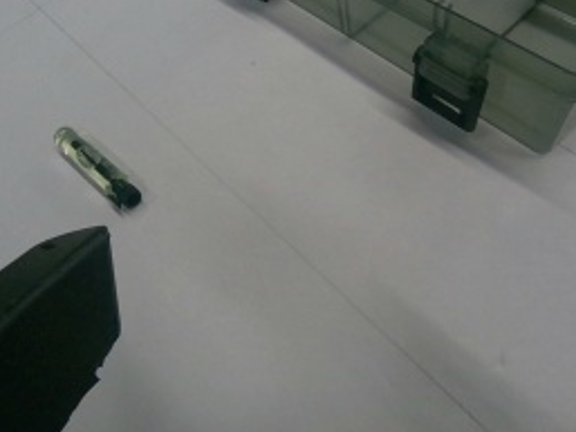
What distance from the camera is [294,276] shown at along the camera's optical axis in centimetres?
16.5

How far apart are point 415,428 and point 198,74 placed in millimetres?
166

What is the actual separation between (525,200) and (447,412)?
0.246 ft

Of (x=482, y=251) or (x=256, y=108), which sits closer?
(x=482, y=251)

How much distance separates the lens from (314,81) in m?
0.20

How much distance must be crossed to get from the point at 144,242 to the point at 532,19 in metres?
0.18

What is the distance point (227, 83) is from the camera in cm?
21.3

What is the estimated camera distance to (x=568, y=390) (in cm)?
13.3

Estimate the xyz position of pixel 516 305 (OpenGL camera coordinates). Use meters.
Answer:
(0.070, -0.028, -0.146)

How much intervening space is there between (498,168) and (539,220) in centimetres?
2.3

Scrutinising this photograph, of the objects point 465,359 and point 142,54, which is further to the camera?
point 142,54

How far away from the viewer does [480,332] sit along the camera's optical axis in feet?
0.47

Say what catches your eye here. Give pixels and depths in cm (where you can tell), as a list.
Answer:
- smoky transparent compartment box (507, 19)
- dark cap (126, 193): 18.7 cm

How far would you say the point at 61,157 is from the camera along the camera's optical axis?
0.21 m

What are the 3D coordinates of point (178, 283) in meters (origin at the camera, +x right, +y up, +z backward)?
(-0.038, -0.024, -0.173)

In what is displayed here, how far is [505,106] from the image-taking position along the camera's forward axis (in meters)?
0.16

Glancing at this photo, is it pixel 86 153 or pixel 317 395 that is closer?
pixel 317 395

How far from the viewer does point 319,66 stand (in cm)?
20.7
